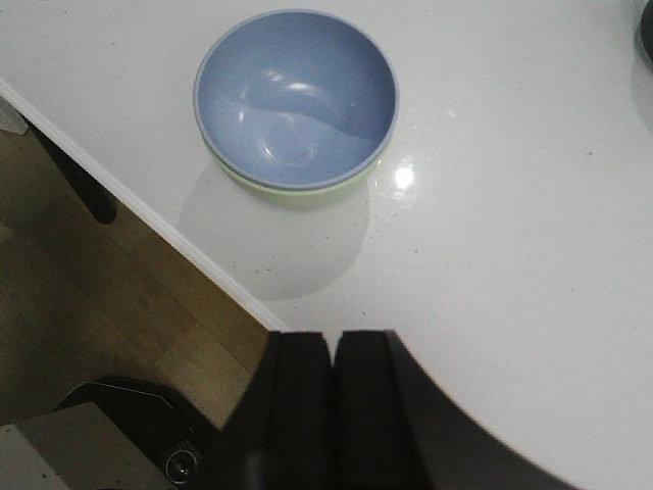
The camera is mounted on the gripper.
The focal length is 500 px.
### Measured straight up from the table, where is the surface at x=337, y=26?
about 8.4 centimeters

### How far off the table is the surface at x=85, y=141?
about 0.0 centimeters

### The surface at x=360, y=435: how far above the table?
about 24.4 centimeters

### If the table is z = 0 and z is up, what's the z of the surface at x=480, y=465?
about 25.3 centimeters

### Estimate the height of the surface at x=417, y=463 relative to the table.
about 25.0 centimeters

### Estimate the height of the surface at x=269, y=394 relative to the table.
about 23.9 centimeters

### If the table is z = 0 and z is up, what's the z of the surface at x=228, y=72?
about 6.1 centimeters

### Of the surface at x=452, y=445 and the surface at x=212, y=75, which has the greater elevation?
the surface at x=452, y=445

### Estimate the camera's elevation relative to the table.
about 33.2 centimeters

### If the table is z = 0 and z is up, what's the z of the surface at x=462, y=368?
about 0.0 centimeters

